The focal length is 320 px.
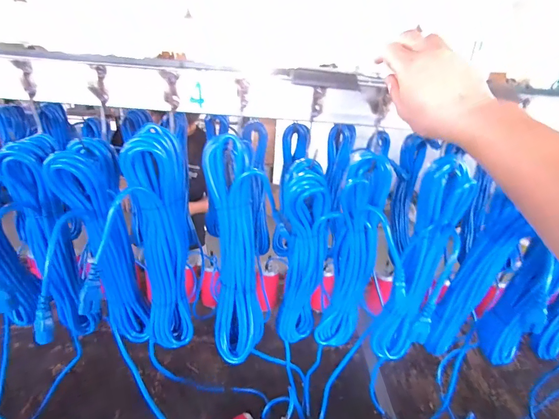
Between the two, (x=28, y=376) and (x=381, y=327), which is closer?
(x=381, y=327)

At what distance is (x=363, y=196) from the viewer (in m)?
0.454

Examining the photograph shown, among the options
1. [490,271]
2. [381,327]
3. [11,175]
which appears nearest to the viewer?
[11,175]

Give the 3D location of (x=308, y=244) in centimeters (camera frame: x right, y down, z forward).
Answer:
(4.4, 5.3, 48.1)

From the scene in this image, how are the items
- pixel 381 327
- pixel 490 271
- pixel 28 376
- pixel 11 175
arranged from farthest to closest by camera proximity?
pixel 28 376 > pixel 381 327 > pixel 490 271 > pixel 11 175

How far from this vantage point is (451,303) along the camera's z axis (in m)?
0.545

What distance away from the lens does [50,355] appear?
0.929 meters

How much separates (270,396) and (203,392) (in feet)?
0.593

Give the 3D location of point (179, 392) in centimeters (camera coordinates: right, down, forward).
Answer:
(-24.2, 44.3, 77.6)

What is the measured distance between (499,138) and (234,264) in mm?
357

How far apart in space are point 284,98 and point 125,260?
0.353 meters

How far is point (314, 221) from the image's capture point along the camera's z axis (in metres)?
0.465

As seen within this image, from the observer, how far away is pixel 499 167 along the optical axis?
0.287 m

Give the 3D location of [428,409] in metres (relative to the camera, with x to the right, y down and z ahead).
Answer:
(0.388, 0.519, 0.833)

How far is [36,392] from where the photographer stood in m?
0.822

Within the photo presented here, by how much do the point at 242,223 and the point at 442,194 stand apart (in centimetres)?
28.8

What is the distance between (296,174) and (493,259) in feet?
1.092

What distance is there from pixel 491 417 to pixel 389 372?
25.3cm

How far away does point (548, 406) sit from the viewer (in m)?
0.835

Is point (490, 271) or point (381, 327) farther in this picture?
point (381, 327)

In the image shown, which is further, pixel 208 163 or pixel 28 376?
pixel 28 376

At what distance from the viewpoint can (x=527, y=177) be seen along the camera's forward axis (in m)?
0.269

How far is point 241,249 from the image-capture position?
0.470 metres
